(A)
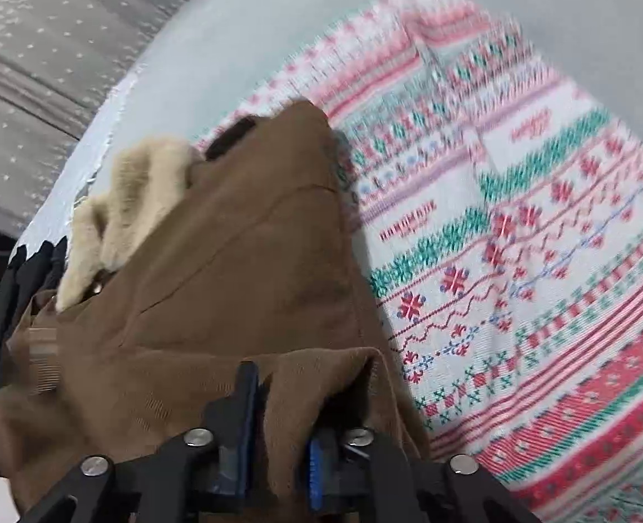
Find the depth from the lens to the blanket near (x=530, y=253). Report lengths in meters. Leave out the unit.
0.150
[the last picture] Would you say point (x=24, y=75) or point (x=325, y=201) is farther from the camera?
point (x=24, y=75)
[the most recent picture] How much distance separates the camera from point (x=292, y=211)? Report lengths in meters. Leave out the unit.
0.193
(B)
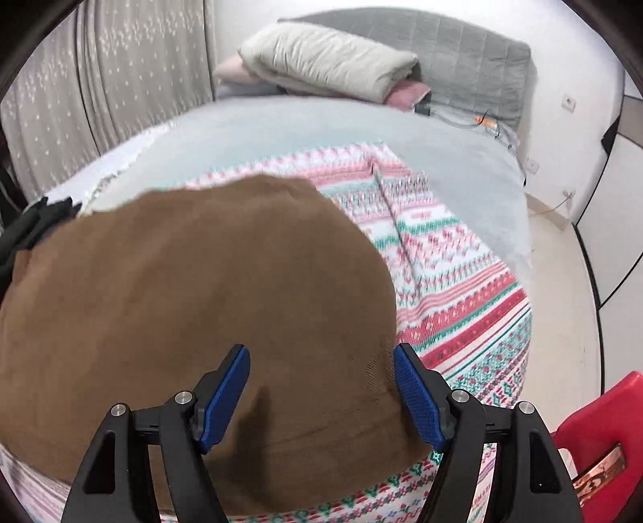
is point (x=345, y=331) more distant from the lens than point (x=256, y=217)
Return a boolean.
false
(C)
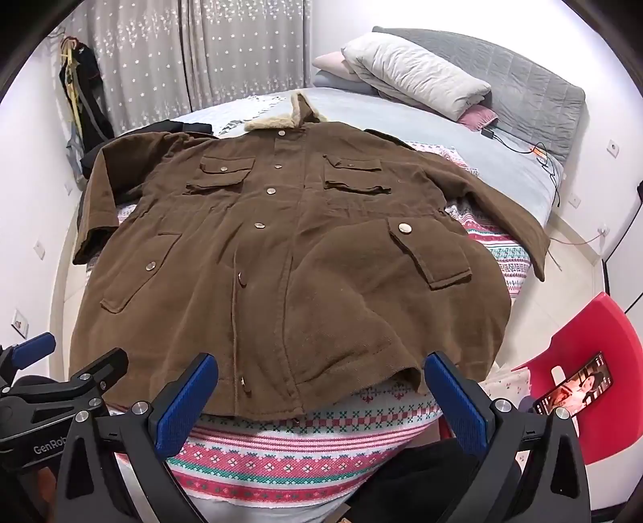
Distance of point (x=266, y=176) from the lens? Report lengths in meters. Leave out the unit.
0.417
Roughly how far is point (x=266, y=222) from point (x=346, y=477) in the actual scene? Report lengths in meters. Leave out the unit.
0.308
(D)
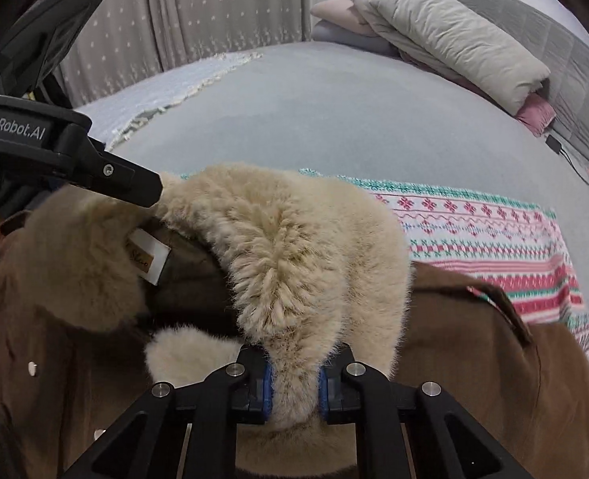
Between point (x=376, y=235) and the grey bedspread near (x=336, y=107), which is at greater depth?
grey bedspread near (x=336, y=107)
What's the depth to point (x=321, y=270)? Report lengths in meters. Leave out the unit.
0.084
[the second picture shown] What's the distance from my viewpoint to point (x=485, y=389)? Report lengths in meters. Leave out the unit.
0.164
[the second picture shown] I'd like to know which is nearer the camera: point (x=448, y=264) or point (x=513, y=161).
point (x=448, y=264)
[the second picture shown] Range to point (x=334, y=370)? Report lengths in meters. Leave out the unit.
0.138
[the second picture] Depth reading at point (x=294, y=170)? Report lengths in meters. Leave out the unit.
0.382
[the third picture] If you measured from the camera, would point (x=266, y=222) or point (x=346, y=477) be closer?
point (x=346, y=477)
